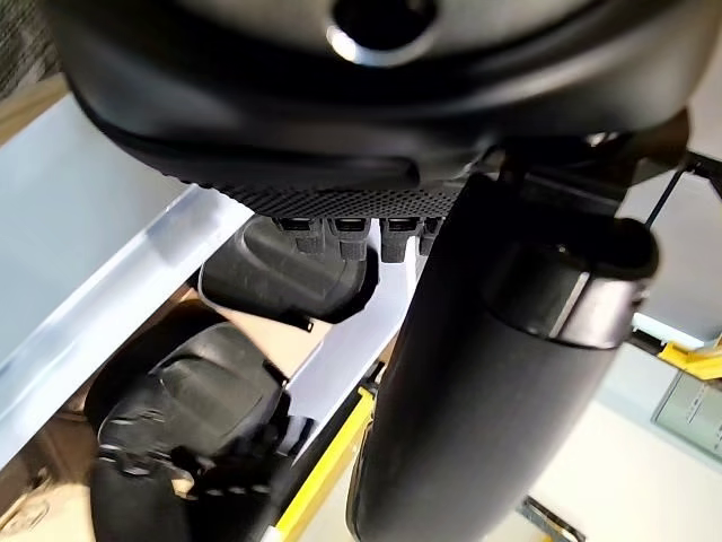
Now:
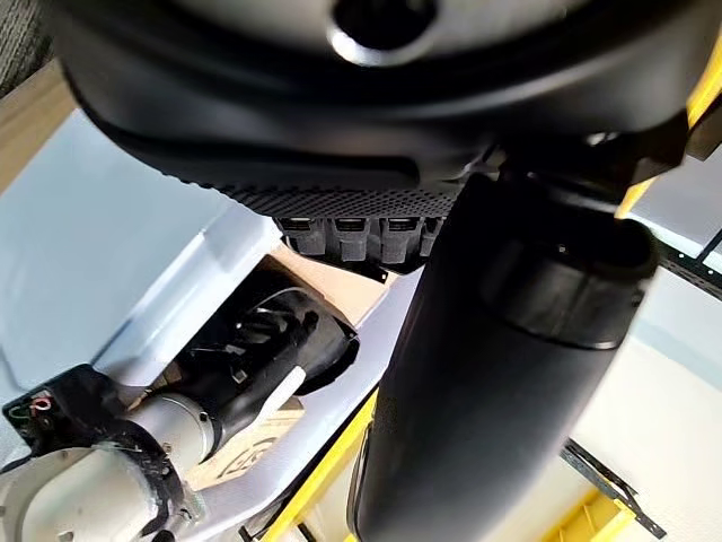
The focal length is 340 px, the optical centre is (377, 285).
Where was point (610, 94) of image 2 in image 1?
on the gripper
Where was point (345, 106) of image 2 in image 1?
on the gripper
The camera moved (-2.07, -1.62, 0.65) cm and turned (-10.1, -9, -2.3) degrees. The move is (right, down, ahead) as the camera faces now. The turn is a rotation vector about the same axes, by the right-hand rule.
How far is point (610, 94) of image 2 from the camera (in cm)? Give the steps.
Same point in image 1: it moves with the camera, so can't triangulate
Depth ≈ 4.6 cm
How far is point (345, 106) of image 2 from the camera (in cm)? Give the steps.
Same point in image 1: it moves with the camera, so can't triangulate
Depth ≈ 5.0 cm
